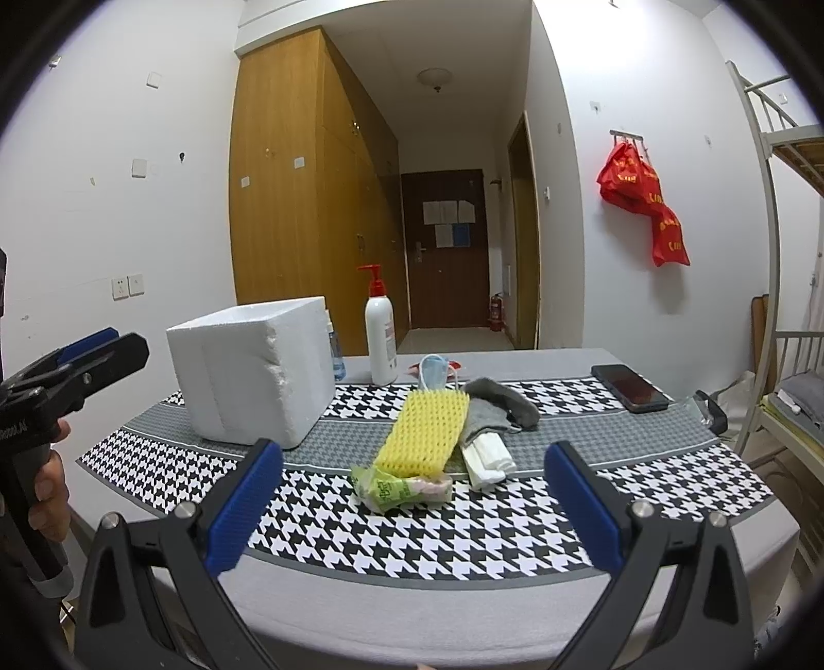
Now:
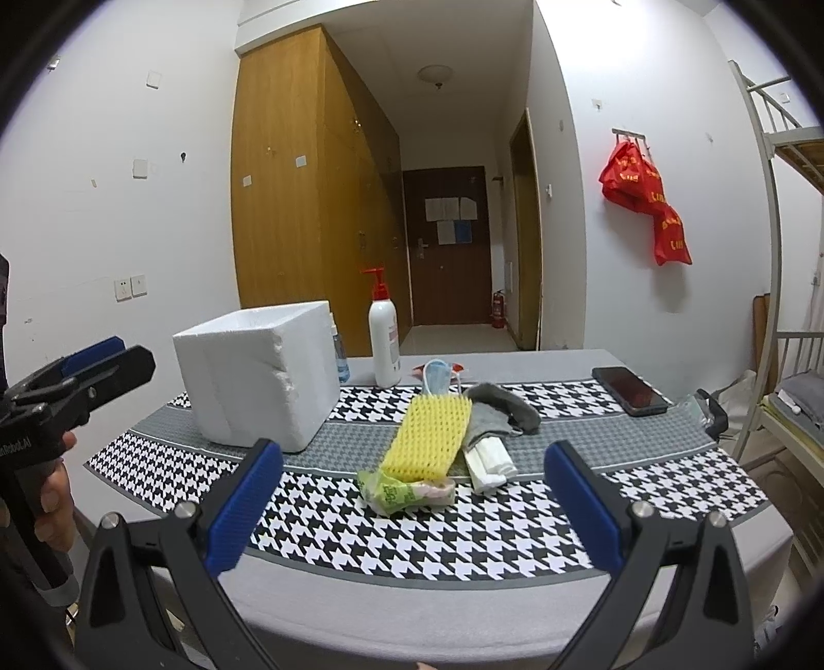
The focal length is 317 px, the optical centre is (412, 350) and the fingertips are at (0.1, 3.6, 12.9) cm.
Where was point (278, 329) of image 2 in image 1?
[272, 321]
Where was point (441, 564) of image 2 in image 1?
[437, 562]
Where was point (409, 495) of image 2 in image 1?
[404, 490]
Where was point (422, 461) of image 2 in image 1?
[417, 455]
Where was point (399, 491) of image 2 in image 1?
[394, 487]
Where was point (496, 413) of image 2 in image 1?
[494, 409]
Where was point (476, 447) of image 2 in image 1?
[474, 442]
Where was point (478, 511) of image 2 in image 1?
[476, 508]
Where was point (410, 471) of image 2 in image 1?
[405, 466]
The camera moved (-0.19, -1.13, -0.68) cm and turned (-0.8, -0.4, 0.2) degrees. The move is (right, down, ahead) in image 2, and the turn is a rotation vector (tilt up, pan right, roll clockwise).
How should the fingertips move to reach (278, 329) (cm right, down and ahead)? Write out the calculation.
In image 1: (272, 321)
Lens distortion: small
With the camera's turn undone = (272, 321) rotated by (0.8, 0.4, -0.2) degrees = (274, 317)
Parallax in y = 317 − 329 = -12 px
Pixels from centre = 317 − 350 = -33 px
Depth = (focal length × move down − pixels from centre × move ahead) ÷ parallax = (317 × (-1.13) − (-33) × (-0.68)) ÷ (-12) = (-358.21 − 22.44) ÷ (-12) = -380.65 ÷ (-12) = 31.7 cm
Right of the camera ≈ -14.3 cm
Down from the camera ≈ -2.3 cm
Offset = (right, down, depth) − fingertips = (-14.3, -2.3, 31.7) − (0.1, 3.6, 12.9) = (-14.4, -5.9, 18.8) cm
Between the fingers? no
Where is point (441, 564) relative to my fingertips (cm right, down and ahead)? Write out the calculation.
In image 1: (437, 562)
Lens distortion: too large to triangulate
Depth ≈ 20.5 cm
Right of the camera ≈ 2.2 cm
Down from the camera ≈ 16.6 cm
Offset = (right, down, depth) − fingertips = (2.2, 16.6, 20.5) − (0.1, 3.6, 12.9) = (2.1, 13.0, 7.6) cm
Between the fingers? no
